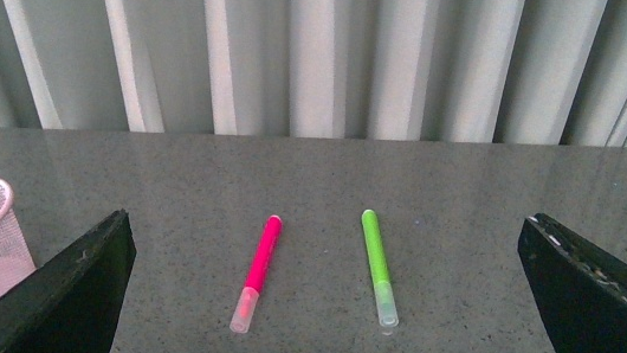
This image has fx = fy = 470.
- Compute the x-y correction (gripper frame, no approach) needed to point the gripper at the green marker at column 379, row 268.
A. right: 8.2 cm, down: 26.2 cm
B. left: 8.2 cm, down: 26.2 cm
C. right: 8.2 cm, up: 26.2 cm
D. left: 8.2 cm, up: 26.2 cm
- A. right: 8.2 cm, down: 26.2 cm
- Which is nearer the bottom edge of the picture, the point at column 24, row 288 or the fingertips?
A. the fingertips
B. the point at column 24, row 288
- B. the point at column 24, row 288
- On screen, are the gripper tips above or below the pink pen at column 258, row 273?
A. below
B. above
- B. above
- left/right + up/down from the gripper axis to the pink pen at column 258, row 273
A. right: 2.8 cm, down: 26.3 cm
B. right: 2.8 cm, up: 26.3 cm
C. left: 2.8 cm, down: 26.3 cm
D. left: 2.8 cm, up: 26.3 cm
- C. left: 2.8 cm, down: 26.3 cm
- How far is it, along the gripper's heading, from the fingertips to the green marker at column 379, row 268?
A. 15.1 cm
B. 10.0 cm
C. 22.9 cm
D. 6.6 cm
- C. 22.9 cm
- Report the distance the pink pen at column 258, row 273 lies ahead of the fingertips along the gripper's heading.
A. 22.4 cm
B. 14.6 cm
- A. 22.4 cm
